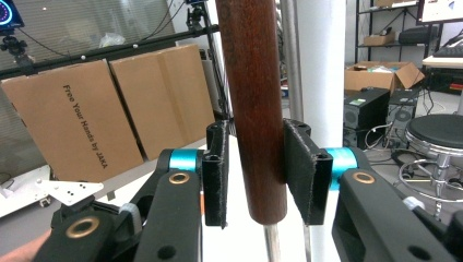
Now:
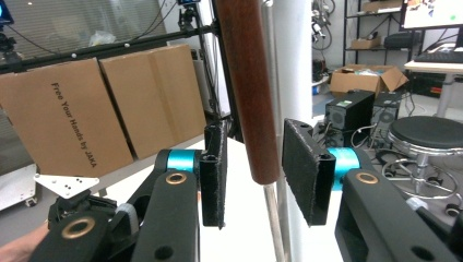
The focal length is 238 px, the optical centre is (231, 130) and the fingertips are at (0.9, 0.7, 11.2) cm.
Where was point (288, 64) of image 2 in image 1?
[314, 60]
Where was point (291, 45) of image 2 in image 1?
[318, 39]
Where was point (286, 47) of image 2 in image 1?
[312, 41]
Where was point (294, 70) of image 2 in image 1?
[321, 66]
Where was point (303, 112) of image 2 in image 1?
[329, 111]
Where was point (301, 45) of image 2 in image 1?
[330, 38]
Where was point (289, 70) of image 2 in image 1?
[315, 66]
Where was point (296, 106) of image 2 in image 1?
[323, 104]
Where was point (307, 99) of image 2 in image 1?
[337, 97]
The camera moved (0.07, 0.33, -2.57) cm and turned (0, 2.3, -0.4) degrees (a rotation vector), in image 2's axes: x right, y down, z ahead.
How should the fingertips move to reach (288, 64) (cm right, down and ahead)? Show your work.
Match in image 1: (314, 60)
Lens distortion: small
Without the rotation = (314, 60) rotated by (0, -2.3, 0.4) degrees = (304, 61)
Parallax in x = 304 - 288 = 16 px
Pixels from centre = 304 - 231 = 73 px
Depth = (focal length * move right - pixels from centre * move ahead) / parallax = (238 * 0.07 - 73 * (-2.57)) / 16 = (16.66 - (-187.61)) / 16 = 204.27 / 16 = 12.8 cm
Right of the camera = (x - centre x) * depth / focal length = (288 - 231) * 12.8 / 238 = 3.1 cm
Down from the camera = (y - centre y) * depth / focal length = (64 - 130) * 12.8 / 238 = -3.5 cm
Offset = (right, down, depth) - fingertips = (3.1, -3.5, 12.8) - (0.9, 0.7, 11.2) = (2.2, -4.2, 1.6) cm
If I closed now, would that point be between the fingertips? no
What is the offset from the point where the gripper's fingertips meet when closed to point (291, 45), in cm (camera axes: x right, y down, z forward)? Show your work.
Match in image 1: (318, 39)
Lens distortion: small
Without the rotation = (318, 39) rotated by (0, -2.3, 0.4) degrees = (308, 41)
Parallax in x = 308 - 291 = 17 px
Pixels from centre = 308 - 231 = 77 px
Depth = (focal length * move right - pixels from centre * move ahead) / parallax = (238 * 0.07 - 77 * (-2.57)) / 17 = (16.66 - (-197.89)) / 17 = 214.55 / 17 = 12.6 cm
Right of the camera = (x - centre x) * depth / focal length = (291 - 231) * 12.6 / 238 = 3.2 cm
Down from the camera = (y - centre y) * depth / focal length = (45 - 130) * 12.6 / 238 = -4.5 cm
Offset = (right, down, depth) - fingertips = (3.2, -4.5, 12.6) - (0.9, 0.7, 11.2) = (2.3, -5.2, 1.4) cm
If I closed now, would that point be between the fingertips? no
